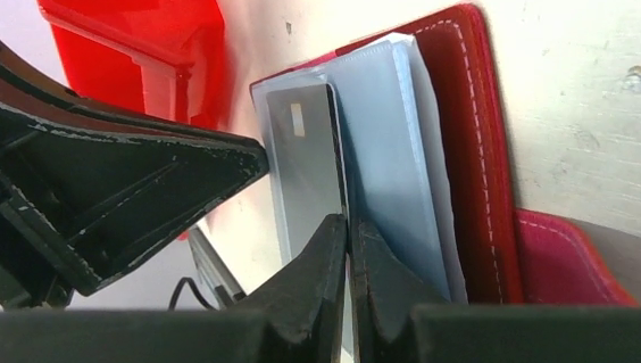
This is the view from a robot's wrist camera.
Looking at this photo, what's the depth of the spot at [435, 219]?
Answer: About 10.8 cm
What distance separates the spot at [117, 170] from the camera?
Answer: About 19.0 cm
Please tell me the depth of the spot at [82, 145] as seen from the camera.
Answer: About 18.2 cm
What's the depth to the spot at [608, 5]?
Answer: About 6.6 cm
